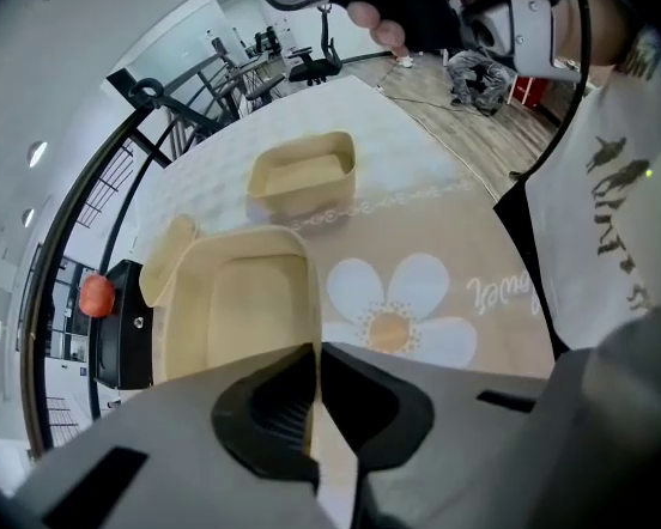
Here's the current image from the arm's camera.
Where along the depth axis is the surface at [169, 218], counting from the camera? In cm, please. 35.2
What's the distance from my viewpoint to the surface at [363, 272]? In cm, please. 21.0
If I'm looking through this camera, how far away is the surface at [175, 134]? In cm, please. 208.8
What's the camera's distance to the surface at [270, 154]? In cm, please. 26.8
Pick the nearer of the surface at [241, 201] and the surface at [319, 236]. surface at [319, 236]
